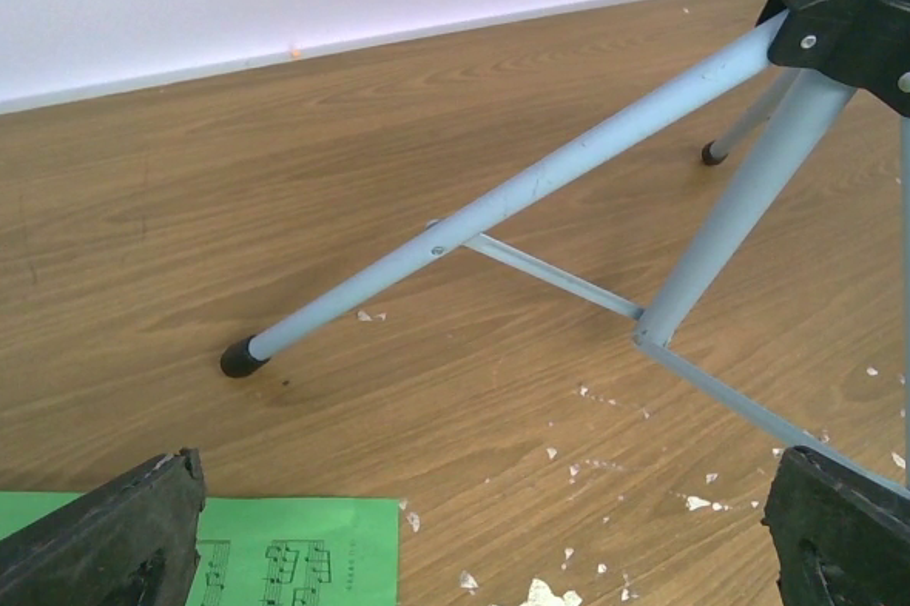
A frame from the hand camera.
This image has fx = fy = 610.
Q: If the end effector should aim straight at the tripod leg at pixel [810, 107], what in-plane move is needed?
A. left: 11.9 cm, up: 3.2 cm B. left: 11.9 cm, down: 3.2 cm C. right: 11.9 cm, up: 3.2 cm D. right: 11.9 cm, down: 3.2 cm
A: C
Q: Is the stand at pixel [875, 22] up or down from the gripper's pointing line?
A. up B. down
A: A
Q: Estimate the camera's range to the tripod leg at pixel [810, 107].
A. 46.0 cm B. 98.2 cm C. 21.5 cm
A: C
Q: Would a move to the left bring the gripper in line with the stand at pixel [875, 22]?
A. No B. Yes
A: A
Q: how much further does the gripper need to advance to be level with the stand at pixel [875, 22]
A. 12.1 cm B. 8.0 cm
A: A
